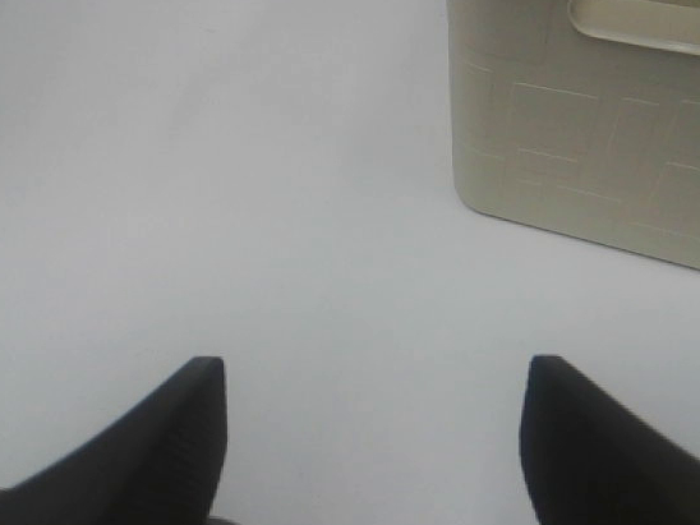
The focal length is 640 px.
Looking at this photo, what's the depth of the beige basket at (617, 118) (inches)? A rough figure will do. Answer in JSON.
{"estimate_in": 13}
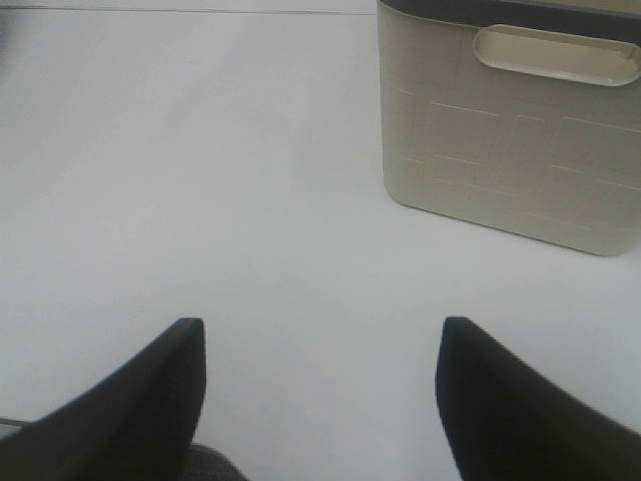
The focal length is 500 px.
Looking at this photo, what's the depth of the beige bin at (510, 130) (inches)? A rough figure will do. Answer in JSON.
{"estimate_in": 13}
